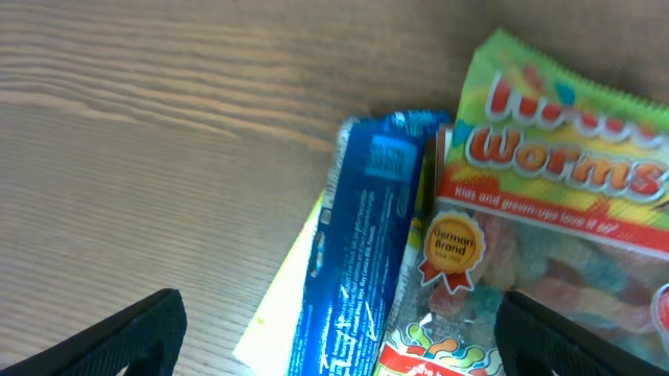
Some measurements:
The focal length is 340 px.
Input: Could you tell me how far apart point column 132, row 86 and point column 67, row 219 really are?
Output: 110 millimeters
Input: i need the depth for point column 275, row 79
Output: 235 millimeters
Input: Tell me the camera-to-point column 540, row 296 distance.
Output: 130 millimeters
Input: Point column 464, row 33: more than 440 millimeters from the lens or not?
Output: no
